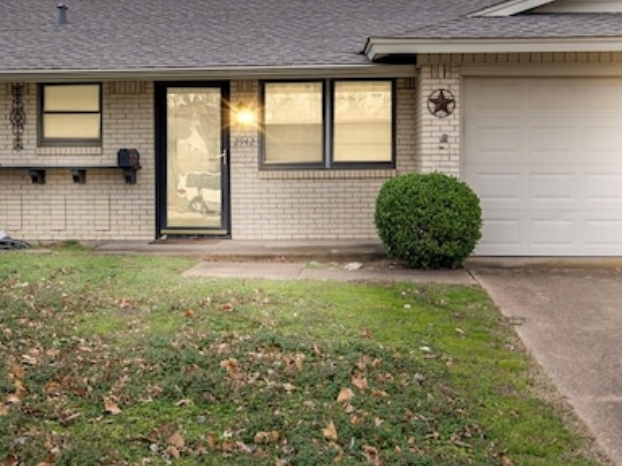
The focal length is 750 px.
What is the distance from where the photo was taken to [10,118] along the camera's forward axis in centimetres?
1208

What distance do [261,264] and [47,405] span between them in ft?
18.0

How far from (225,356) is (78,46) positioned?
28.7 feet

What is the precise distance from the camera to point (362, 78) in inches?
453

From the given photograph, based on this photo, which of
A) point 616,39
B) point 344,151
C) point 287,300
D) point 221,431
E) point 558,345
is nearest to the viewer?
point 221,431

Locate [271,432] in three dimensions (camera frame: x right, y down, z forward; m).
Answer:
(-0.22, 1.07, 4.13)

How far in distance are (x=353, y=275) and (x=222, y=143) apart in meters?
3.97

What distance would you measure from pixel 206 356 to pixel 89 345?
1.01 meters

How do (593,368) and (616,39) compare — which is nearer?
(593,368)

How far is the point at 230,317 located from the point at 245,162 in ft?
18.2

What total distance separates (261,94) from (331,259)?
3.02 metres

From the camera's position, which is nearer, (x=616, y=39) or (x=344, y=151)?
(x=616, y=39)

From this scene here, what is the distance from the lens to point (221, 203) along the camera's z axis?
1200cm

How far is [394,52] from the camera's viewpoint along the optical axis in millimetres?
9959

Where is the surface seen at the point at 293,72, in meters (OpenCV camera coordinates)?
(-0.27, -2.44, 11.14)

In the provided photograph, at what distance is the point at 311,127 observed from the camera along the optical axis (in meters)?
11.7

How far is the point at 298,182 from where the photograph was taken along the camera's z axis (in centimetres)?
1169

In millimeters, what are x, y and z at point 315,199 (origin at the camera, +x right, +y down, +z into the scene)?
(50, -542, 11694)

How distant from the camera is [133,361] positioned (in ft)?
17.3

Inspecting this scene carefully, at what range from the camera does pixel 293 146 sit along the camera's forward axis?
11765 mm

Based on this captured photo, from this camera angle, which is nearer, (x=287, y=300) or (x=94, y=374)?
(x=94, y=374)

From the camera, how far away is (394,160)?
11.6 meters

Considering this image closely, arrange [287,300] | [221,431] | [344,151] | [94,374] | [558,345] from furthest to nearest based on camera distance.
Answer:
[344,151], [287,300], [558,345], [94,374], [221,431]
